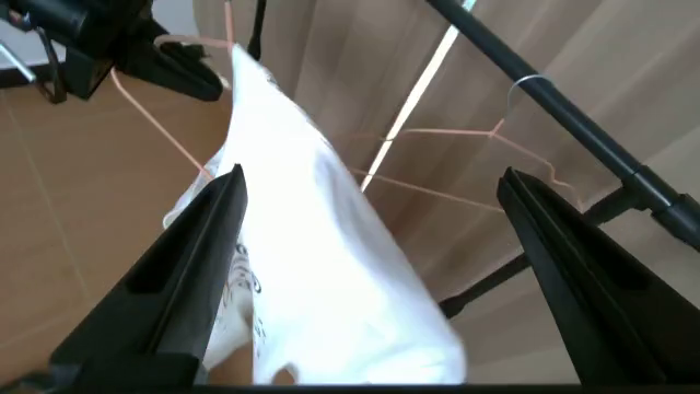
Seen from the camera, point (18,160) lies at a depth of 4 feet.
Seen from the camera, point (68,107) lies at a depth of 5 feet.
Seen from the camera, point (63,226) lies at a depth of 4 feet.
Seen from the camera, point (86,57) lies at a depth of 1 foot.
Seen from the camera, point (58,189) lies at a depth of 4 feet.
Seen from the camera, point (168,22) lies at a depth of 5 feet.
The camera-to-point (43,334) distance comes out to 3 feet.
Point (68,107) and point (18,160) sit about 1 foot from each other.
